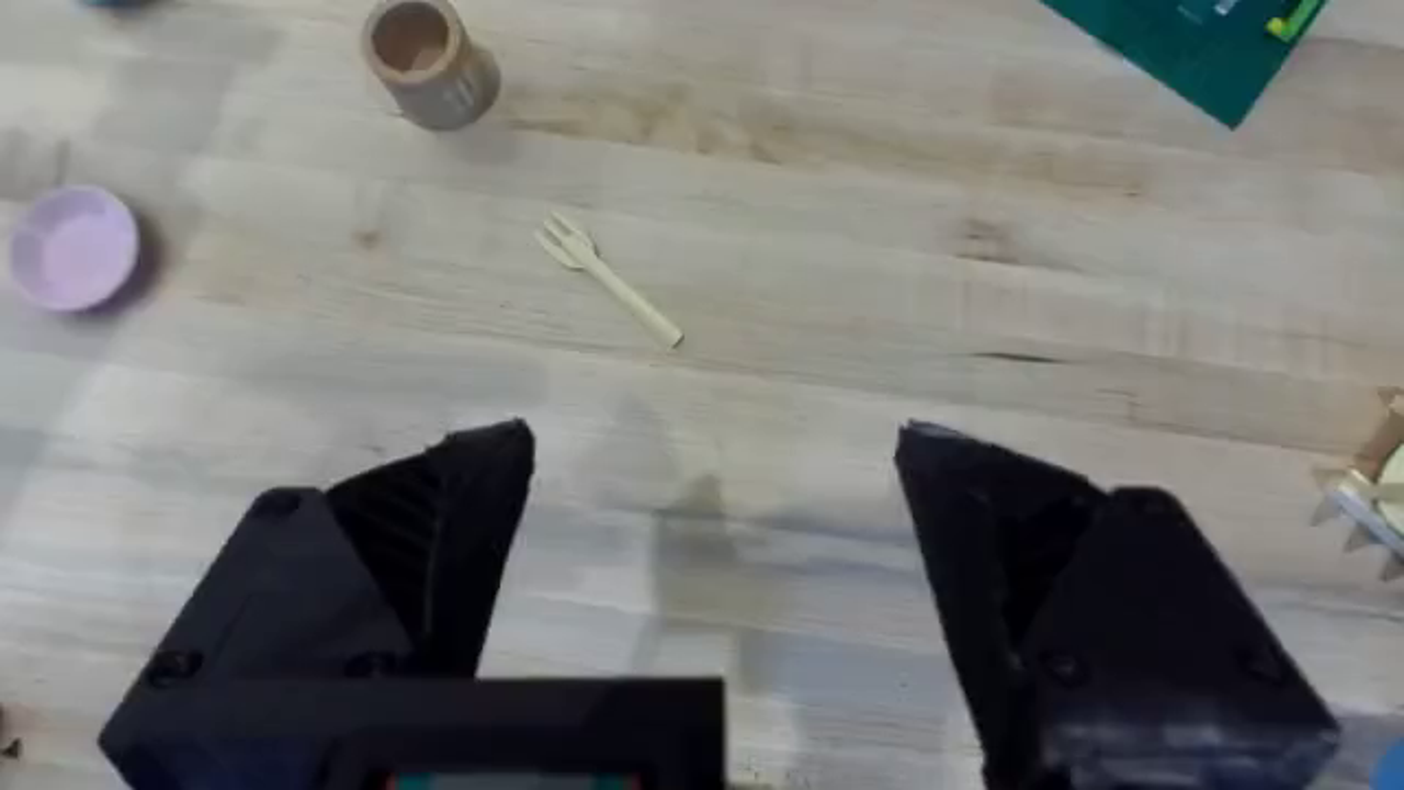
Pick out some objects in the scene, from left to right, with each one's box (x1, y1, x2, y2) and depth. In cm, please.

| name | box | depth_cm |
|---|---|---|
| pink bowl | [11, 187, 138, 312] | 49.1 |
| brown wooden cup | [362, 0, 500, 129] | 49.0 |

